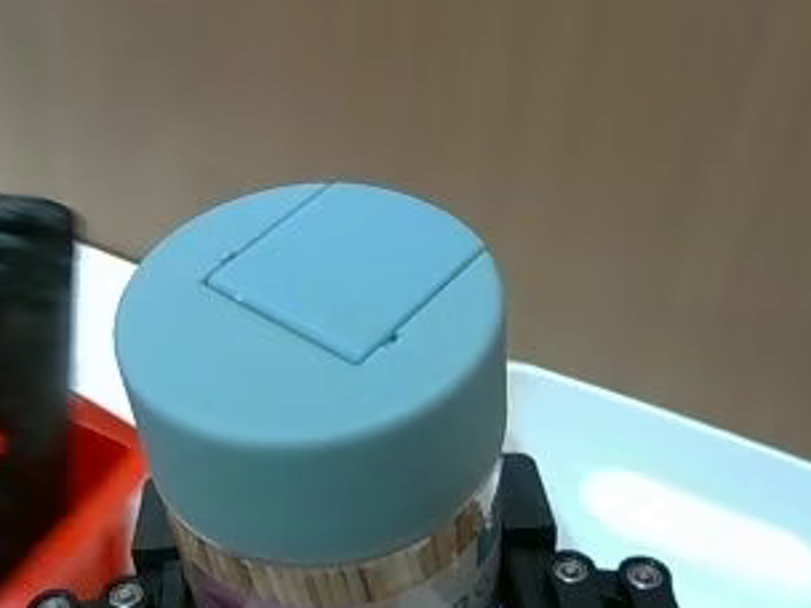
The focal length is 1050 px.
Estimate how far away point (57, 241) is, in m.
0.335
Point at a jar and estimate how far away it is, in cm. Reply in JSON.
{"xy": [313, 334], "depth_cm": 11.9}
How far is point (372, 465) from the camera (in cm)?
10.9
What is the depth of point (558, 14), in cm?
41.1
